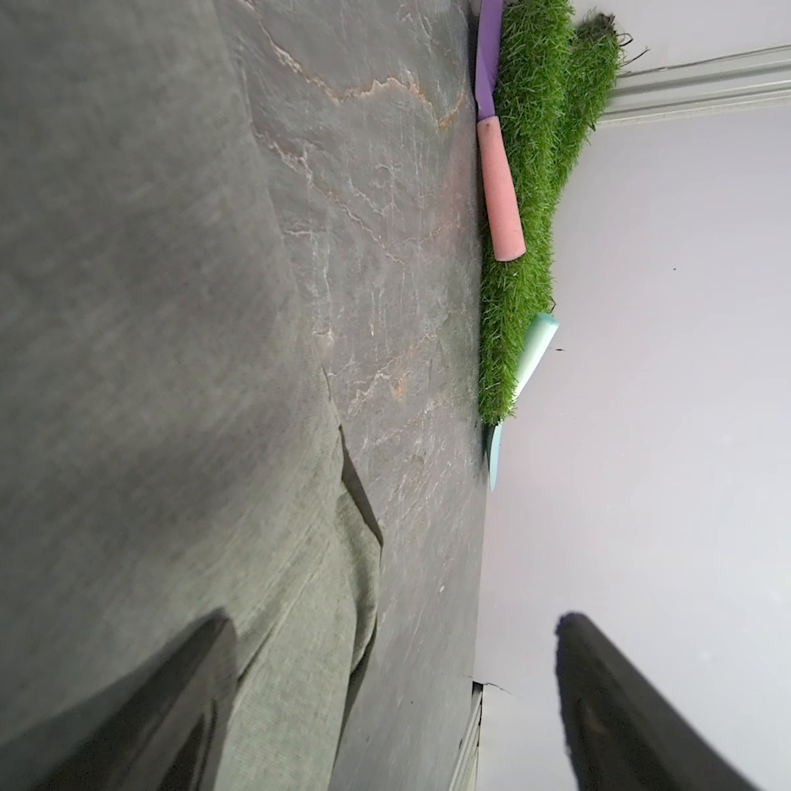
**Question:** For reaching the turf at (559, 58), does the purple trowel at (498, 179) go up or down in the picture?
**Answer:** Up

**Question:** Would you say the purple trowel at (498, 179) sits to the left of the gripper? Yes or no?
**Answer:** No

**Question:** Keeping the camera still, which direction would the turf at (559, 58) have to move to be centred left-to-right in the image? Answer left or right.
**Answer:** Left

